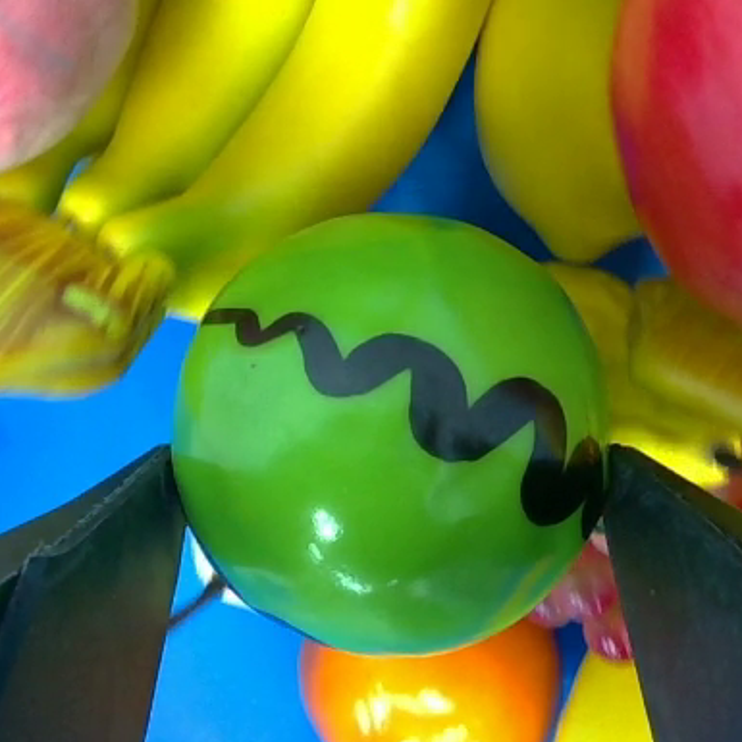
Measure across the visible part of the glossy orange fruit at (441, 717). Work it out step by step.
Actual span ≈ 7.4 cm
Endpoints: (317, 730), (556, 706)
Apparent span = √((556 − 317)² + (730 − 706)²) = 240 px
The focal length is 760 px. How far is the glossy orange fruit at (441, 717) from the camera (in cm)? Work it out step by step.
Distance from the camera = focal length × actual span ÷ apparent span = 760 × 7.4 ÷ 240 = 23.4 cm
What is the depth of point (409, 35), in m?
0.160
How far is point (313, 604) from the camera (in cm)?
11.7
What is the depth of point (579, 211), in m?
0.177
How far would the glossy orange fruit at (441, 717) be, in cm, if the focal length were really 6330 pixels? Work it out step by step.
Distance from the camera = focal length × actual span ÷ apparent span = 6330 × 7.4 ÷ 240 = 195.2 cm
